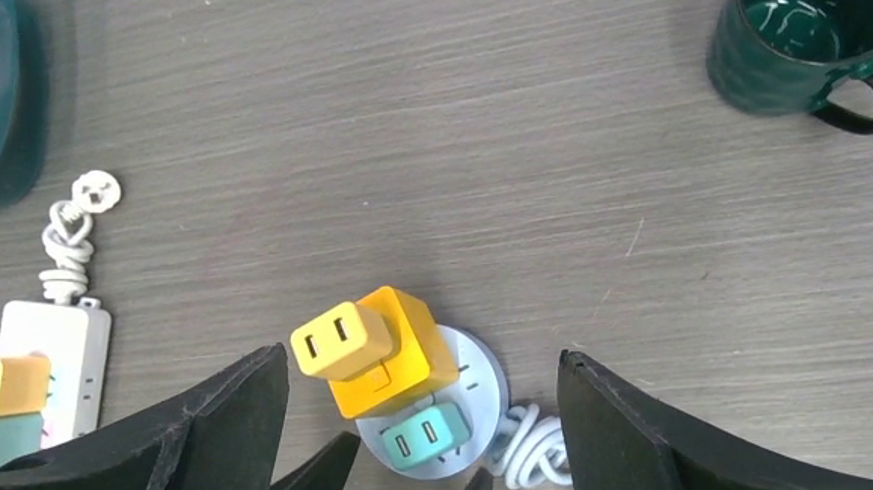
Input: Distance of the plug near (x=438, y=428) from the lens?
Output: around 33.2 cm
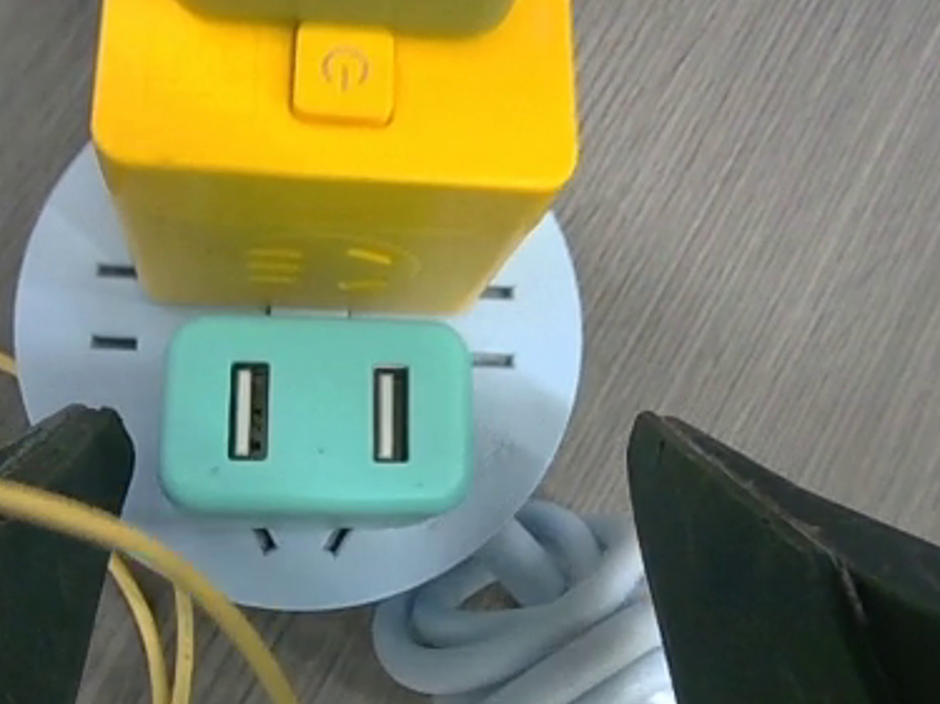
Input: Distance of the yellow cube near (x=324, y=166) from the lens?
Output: around 11.5 cm
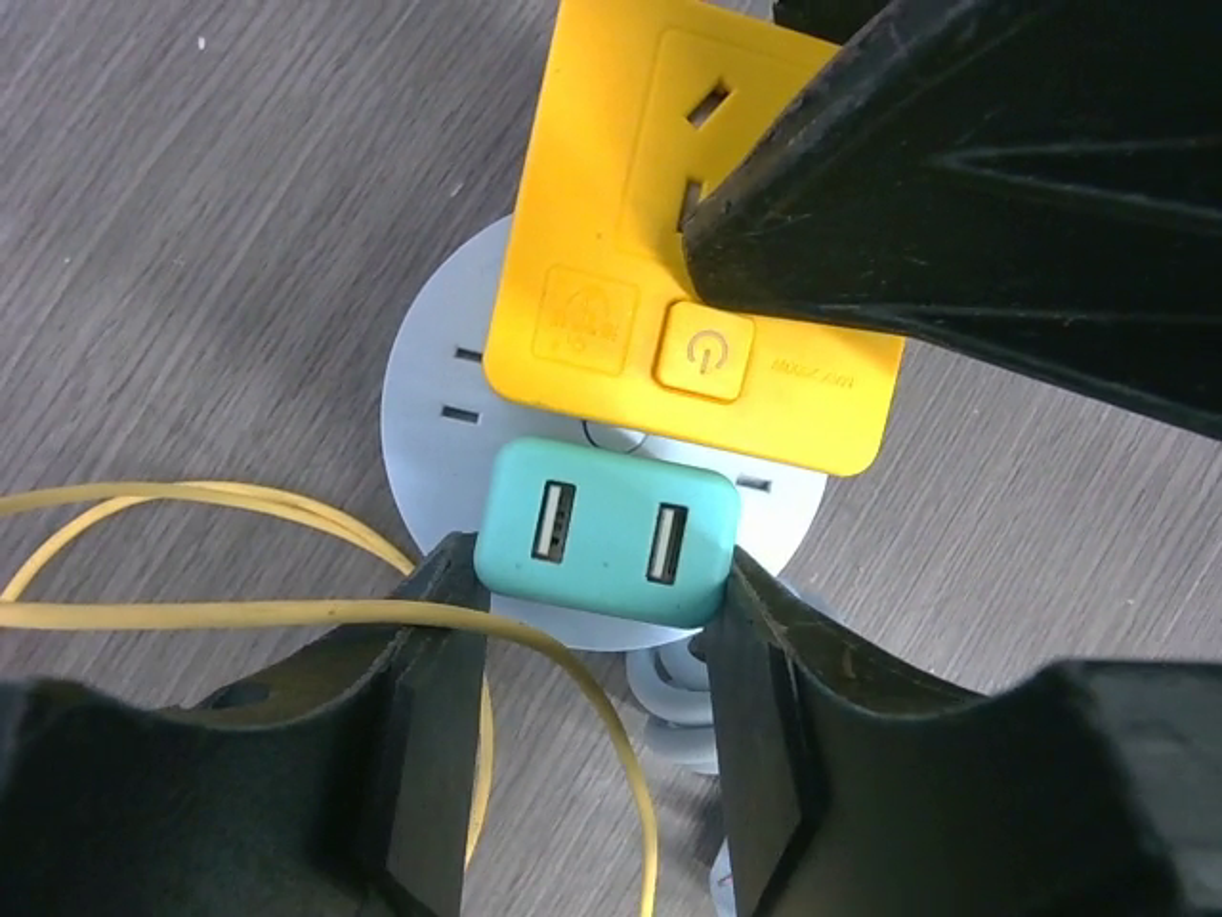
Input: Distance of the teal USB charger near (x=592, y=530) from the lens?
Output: around 11.8 cm
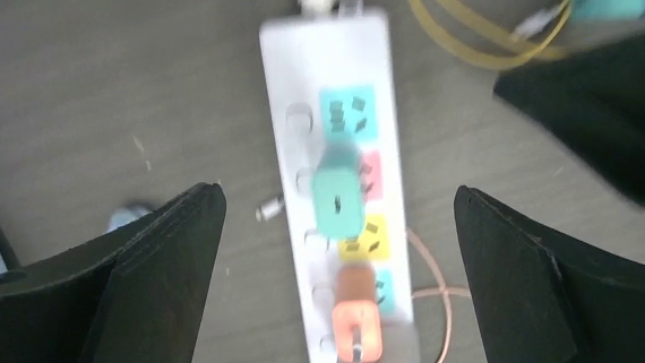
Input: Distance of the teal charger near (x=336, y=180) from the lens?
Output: around 24.8 cm
